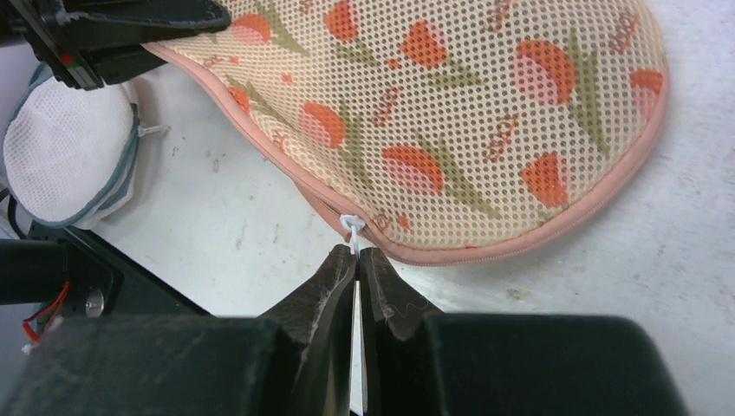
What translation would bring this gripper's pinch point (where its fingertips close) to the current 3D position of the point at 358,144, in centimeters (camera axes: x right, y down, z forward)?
(0.0, -4.8, 2.7)

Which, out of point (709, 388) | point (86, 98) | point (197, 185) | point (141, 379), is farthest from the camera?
point (86, 98)

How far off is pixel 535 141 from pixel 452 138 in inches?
1.36

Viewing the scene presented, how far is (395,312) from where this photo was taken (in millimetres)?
81

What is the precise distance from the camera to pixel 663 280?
156mm

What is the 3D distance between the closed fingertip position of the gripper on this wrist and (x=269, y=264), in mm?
133

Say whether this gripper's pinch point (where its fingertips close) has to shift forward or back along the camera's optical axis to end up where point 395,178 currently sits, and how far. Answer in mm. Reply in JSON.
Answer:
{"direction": "forward", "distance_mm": 19}

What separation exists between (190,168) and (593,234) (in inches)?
11.87

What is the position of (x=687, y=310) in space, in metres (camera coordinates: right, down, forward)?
(0.131, 0.042, 0.151)

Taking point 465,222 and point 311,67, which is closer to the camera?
point 465,222

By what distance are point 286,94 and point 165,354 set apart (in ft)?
0.573

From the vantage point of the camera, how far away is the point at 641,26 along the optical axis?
15.4 cm

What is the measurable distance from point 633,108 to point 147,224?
1.211 ft

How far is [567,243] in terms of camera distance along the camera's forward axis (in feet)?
0.576

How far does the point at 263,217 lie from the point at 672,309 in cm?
23.7

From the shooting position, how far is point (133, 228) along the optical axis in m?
0.355

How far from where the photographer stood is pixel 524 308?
181 mm

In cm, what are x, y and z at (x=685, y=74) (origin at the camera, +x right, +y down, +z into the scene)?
(14.0, -5.8, 16.2)

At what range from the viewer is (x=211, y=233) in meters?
0.300

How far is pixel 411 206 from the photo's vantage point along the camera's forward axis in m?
0.166

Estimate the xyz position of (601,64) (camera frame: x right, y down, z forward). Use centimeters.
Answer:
(9.7, -5.9, 15.3)

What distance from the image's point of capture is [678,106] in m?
0.162

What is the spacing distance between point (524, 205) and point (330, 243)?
0.408ft

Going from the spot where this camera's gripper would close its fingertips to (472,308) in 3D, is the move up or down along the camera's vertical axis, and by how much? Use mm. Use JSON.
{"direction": "down", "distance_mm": 33}

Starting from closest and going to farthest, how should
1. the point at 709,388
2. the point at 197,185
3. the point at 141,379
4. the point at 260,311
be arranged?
1. the point at 141,379
2. the point at 709,388
3. the point at 260,311
4. the point at 197,185

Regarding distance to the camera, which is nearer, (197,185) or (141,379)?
(141,379)

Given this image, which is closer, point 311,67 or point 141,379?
point 141,379
